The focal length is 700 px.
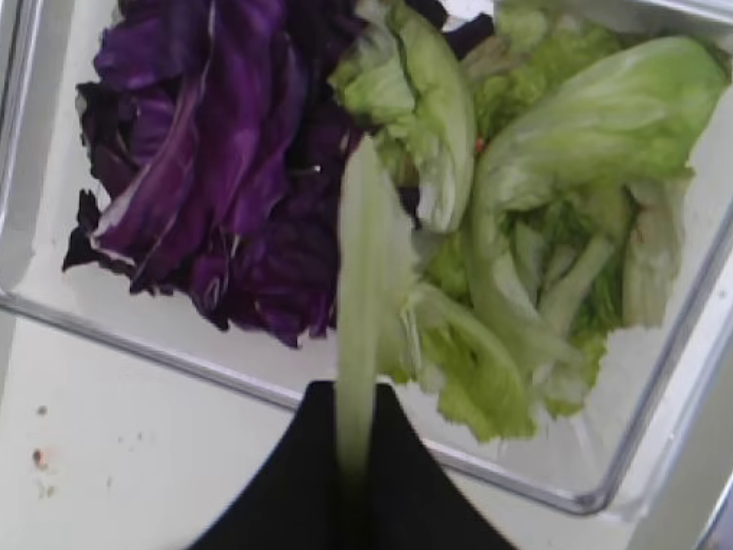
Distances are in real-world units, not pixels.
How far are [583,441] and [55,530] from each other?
20.6 cm

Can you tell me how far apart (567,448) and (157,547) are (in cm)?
16.0

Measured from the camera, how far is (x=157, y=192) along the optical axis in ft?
0.679

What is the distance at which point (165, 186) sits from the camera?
206mm

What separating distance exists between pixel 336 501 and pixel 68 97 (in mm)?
187

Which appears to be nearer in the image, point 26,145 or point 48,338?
point 26,145

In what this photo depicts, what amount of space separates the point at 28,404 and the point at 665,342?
23.1 centimetres

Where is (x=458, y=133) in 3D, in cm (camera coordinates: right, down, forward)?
(2.5, -3.9, 19.1)

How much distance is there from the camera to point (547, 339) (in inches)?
8.11

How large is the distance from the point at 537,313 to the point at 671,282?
36mm

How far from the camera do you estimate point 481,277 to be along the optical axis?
0.679 feet

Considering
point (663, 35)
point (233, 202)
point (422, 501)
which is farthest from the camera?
point (233, 202)

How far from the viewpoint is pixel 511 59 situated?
196mm

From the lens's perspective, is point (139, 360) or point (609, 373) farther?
point (139, 360)

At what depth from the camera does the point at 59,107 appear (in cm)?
23.0

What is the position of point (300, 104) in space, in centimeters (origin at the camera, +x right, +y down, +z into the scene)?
(-1.9, -5.0, 20.4)

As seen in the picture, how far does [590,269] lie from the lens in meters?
0.198

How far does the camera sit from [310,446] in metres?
0.094

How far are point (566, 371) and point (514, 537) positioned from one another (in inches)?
3.09

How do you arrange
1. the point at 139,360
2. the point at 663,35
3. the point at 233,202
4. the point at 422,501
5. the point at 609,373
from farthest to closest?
the point at 139,360, the point at 609,373, the point at 233,202, the point at 663,35, the point at 422,501

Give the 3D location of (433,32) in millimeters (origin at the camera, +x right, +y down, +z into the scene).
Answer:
(18, -66, 190)

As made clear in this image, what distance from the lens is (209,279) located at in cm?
21.6

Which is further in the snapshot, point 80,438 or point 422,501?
point 80,438
